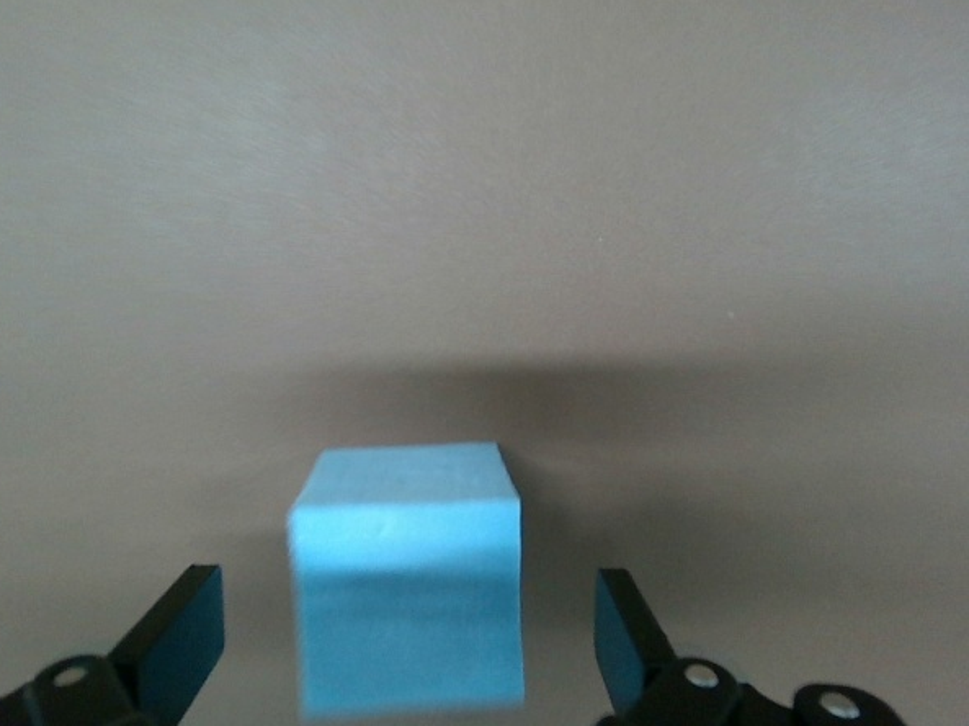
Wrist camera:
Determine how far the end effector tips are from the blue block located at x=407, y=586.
Looks like 1.7 centimeters.
